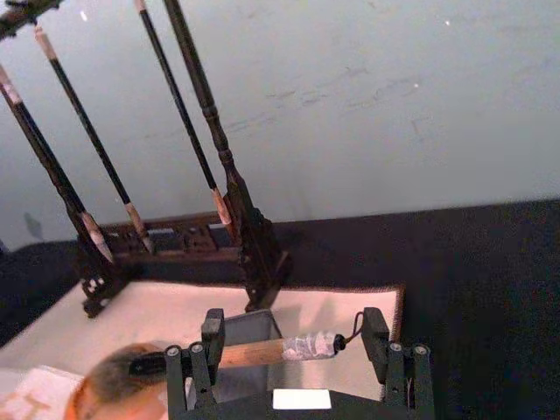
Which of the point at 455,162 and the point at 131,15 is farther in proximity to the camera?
the point at 131,15

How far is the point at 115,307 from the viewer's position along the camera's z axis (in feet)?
1.518

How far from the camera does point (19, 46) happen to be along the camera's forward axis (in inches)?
21.88

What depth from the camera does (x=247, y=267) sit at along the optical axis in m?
0.334

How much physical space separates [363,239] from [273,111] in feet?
0.661

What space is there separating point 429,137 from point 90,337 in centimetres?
47.1

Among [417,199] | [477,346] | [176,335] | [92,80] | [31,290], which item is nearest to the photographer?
[477,346]

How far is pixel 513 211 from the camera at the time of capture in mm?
377

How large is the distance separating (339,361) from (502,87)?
31.3 centimetres

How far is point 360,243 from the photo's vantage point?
0.417 metres

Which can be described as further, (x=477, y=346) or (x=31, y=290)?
(x=31, y=290)

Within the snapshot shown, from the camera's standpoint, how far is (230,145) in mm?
506

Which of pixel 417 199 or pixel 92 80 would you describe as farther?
pixel 92 80

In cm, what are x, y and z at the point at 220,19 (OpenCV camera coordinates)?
(-6.9, -23.2, 41.7)

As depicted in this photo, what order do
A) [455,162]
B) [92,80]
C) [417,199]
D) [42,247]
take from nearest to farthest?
[455,162]
[417,199]
[92,80]
[42,247]

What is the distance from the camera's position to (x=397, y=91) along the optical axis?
0.386 m

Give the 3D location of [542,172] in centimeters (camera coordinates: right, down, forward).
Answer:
(28.9, -4.1, 37.2)

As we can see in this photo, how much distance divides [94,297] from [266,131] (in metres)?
0.322

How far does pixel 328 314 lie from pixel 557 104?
1.005 ft

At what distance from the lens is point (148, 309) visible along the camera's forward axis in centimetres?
43.2

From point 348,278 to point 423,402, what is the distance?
25.3 cm

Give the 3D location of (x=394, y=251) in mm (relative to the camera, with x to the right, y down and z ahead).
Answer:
(129, 46, 383)

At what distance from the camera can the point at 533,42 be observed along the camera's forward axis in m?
0.321
